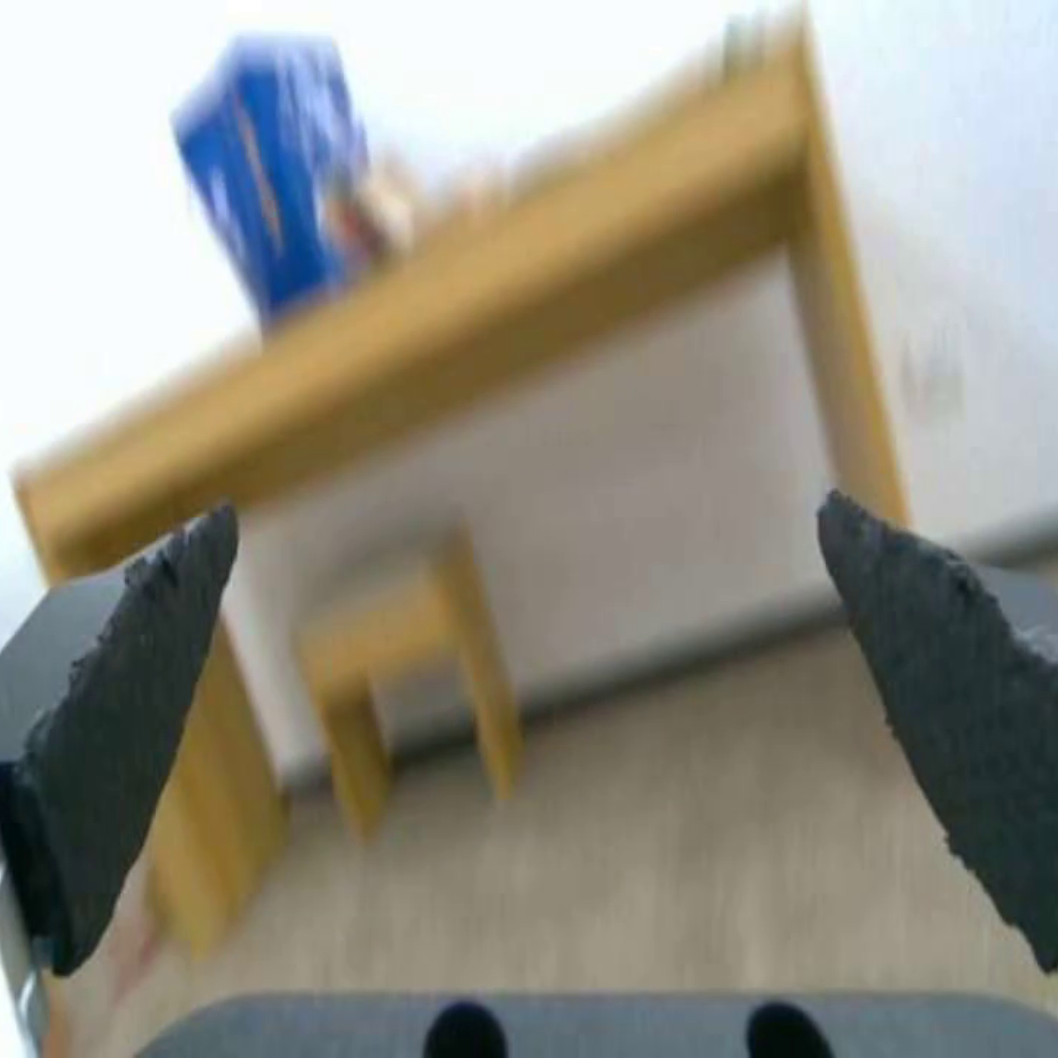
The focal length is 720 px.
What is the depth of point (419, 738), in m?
1.697
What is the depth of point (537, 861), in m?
1.215
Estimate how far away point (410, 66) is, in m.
1.408
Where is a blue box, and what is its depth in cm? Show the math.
Position in the image: (276, 166)
Edge pixels: (199, 199), (364, 144)
Apparent size = √((364 - 199)² + (199 - 144)²) = 174 px
Physical size ≈ 28.1 cm
Distance = focal length × physical size / apparent size = 720 × 28.1 / 174 = 116.3 cm
